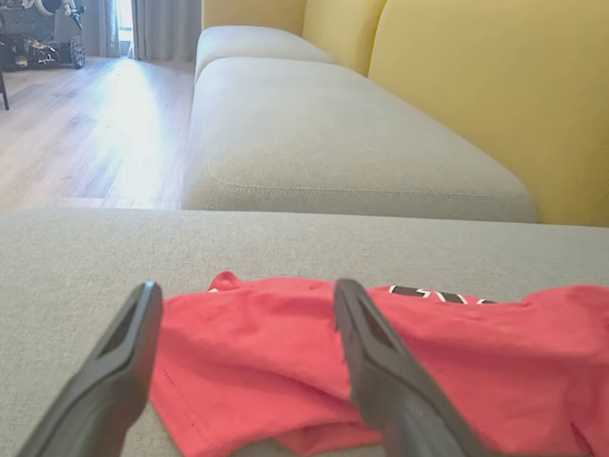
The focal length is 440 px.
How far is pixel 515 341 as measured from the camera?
9.81 inches

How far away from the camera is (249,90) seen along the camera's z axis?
105.4cm

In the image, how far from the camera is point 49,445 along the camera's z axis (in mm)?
57

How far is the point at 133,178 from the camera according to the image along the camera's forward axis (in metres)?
1.408

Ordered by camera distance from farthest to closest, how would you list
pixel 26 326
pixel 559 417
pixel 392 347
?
1. pixel 26 326
2. pixel 559 417
3. pixel 392 347

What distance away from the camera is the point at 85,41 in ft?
10.896

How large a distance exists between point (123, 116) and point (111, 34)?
5.886ft

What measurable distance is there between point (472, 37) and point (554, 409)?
98.5cm

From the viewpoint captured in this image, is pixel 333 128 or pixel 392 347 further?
pixel 333 128

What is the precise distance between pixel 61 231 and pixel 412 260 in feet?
1.095

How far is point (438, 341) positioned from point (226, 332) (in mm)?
118

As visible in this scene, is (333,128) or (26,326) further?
(333,128)

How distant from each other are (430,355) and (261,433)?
10.5 cm

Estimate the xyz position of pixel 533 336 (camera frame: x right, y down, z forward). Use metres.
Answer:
(0.127, 0.061, 0.256)

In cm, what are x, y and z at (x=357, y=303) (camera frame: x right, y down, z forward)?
(1.2, 1.6, 9.7)

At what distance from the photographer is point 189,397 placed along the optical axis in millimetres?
226

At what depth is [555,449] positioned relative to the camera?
0.234m

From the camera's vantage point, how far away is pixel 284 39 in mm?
2178

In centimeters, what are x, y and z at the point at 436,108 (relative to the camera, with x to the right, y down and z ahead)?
(32.6, -29.9, 116.0)

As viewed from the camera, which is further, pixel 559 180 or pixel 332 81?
pixel 332 81

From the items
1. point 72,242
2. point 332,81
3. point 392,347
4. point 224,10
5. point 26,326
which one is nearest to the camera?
point 392,347

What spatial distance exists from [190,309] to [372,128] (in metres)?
0.685

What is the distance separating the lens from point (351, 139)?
0.782 m
